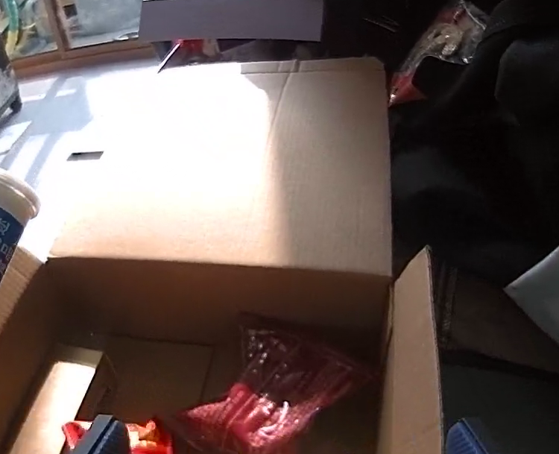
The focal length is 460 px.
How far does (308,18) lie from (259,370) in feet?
1.298

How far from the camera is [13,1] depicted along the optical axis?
6.131 ft

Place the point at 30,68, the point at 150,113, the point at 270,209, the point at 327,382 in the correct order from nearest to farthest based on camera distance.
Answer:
1. the point at 327,382
2. the point at 270,209
3. the point at 150,113
4. the point at 30,68

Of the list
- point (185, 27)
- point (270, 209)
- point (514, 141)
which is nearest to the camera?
point (514, 141)

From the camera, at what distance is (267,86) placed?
1.293ft

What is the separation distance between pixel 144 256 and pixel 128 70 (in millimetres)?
1736

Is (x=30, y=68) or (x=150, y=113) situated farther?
(x=30, y=68)

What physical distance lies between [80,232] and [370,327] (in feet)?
0.676

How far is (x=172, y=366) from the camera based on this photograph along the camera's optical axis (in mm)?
313

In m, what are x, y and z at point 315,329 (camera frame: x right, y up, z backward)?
(0.023, -0.066, -0.289)

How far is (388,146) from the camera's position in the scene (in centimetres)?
32.4

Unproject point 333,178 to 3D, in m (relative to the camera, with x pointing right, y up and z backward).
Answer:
(0.036, 0.033, -0.306)

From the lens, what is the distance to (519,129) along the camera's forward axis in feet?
0.735

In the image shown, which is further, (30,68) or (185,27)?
(30,68)

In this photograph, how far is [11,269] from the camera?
0.265m

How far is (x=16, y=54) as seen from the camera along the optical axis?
2038 millimetres

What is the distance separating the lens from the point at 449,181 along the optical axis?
0.281 m

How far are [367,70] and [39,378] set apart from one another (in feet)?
1.202

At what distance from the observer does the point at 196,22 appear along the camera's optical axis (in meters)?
0.510

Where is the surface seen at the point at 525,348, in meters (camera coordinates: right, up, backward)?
(0.172, -0.079, -0.278)

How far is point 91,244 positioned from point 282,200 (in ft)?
0.430

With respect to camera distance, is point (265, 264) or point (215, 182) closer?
point (265, 264)

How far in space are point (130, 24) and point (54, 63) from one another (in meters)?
0.471
